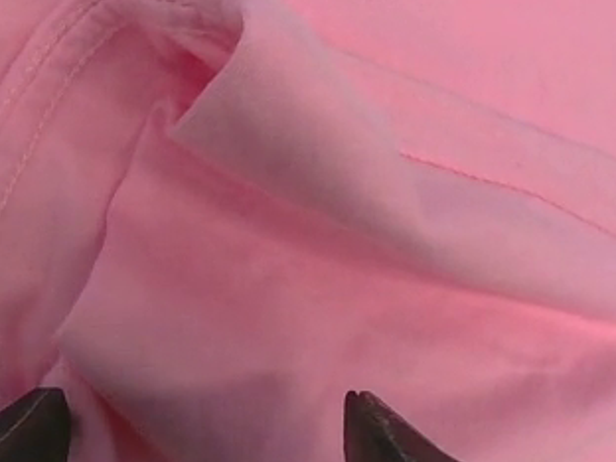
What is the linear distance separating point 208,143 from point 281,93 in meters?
0.017

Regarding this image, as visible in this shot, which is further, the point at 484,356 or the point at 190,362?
the point at 484,356

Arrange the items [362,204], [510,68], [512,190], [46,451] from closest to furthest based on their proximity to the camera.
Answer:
[46,451]
[362,204]
[512,190]
[510,68]

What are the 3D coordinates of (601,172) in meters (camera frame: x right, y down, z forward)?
(0.076, -0.015, 0.208)

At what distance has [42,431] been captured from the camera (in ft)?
0.402

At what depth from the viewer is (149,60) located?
0.546 feet

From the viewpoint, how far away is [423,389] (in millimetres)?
182

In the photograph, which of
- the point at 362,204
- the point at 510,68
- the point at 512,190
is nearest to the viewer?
the point at 362,204

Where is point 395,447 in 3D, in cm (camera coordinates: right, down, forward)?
(1.2, 3.1, 10.9)

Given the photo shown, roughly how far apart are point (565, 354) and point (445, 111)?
69mm

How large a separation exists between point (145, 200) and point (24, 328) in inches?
1.47

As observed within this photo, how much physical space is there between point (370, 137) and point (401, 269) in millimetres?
49

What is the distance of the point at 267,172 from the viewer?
13.9 cm

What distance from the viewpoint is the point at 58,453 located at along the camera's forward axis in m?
0.133

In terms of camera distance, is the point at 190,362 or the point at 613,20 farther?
the point at 613,20

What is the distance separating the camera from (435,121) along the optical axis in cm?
19.5

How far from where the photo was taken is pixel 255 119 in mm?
128

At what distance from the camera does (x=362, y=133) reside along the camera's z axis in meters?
0.139

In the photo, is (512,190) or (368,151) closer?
(368,151)

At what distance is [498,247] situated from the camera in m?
0.177

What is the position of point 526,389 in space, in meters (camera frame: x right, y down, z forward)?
(0.053, 0.039, 0.192)

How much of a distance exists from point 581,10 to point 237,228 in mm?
118
